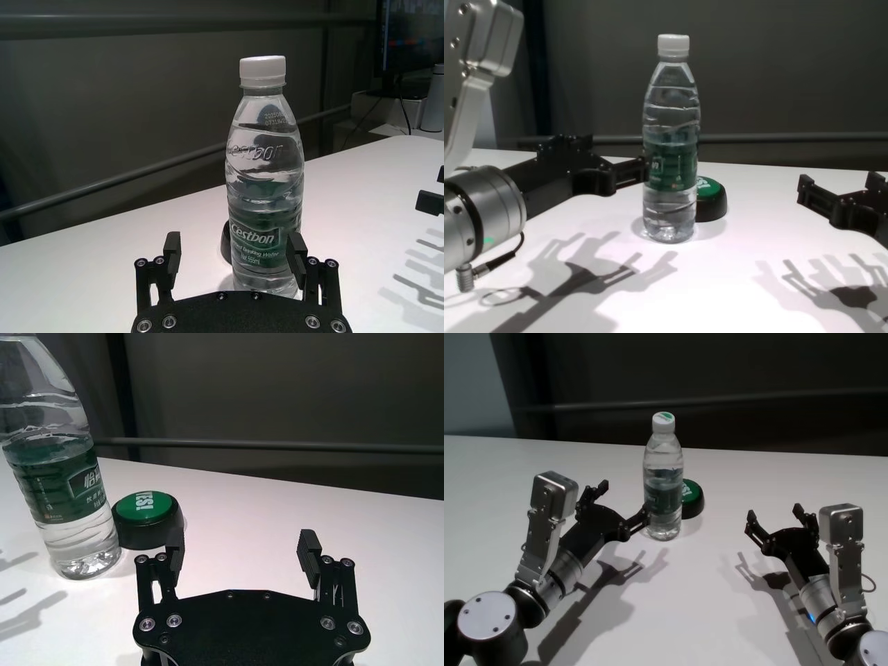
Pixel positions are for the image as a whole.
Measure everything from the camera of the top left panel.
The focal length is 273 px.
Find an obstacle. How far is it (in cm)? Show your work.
Position in the image: (263, 180)
Edges: (225, 174), (303, 177)
Span in the image = sqrt((303 - 225)**2 + (177 - 174)**2) = 78 px
Actual span ~ 6.3 cm
Distance from the camera = focal length * actual span / span in the image = 273 * 6.3 / 78 = 22.0 cm
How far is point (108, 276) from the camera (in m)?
0.328
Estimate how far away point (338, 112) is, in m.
1.201
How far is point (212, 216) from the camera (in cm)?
43.1
